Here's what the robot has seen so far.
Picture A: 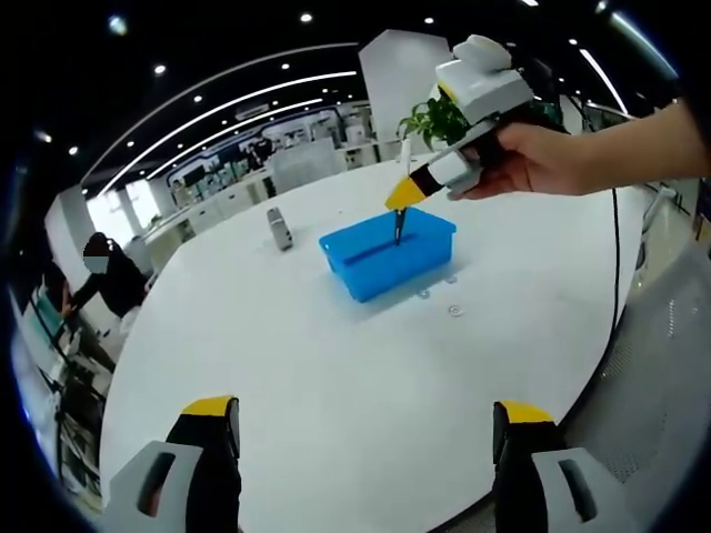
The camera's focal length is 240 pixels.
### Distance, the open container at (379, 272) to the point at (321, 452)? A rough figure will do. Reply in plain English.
A string stretched from the open container at (379, 272) to the point at (321, 452) would measure 20 cm.

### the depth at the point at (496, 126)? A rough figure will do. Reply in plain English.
Seen from the camera, the point at (496, 126) lies at a depth of 13 cm.

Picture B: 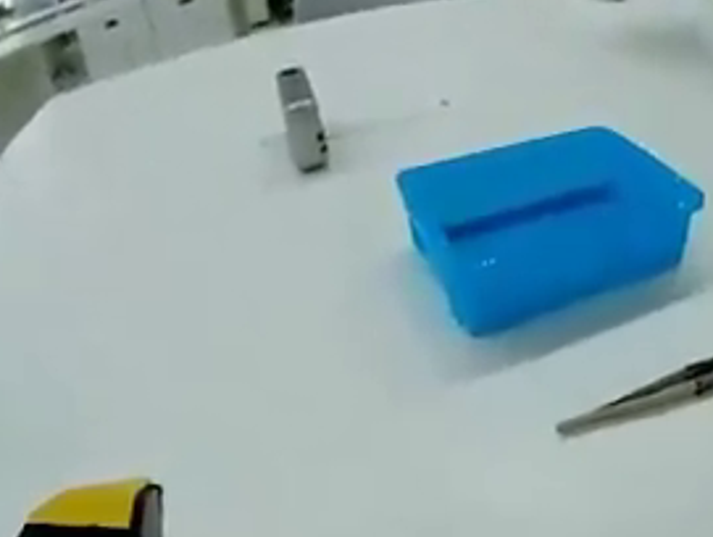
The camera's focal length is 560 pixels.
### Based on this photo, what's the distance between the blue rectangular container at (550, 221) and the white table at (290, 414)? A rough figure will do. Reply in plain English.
The blue rectangular container at (550, 221) and the white table at (290, 414) are 23 cm apart.

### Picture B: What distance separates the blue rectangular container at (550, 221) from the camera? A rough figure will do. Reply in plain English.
In camera coordinates, the blue rectangular container at (550, 221) has a depth of 38 cm.

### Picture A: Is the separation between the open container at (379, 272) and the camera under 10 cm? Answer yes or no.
no

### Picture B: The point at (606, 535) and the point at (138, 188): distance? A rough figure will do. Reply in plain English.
The straight-line distance between the point at (606, 535) and the point at (138, 188) is 53 cm.

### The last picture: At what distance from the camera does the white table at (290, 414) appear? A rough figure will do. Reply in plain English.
Relative to the camera, the white table at (290, 414) sits at a depth of 30 cm.

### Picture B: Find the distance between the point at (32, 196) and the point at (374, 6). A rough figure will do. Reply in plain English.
A straight line from the point at (32, 196) to the point at (374, 6) would be 125 cm long.

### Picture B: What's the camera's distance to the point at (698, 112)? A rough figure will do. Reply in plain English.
Relative to the camera, the point at (698, 112) sits at a depth of 49 cm.

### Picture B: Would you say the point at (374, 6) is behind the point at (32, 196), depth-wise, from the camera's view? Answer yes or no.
yes

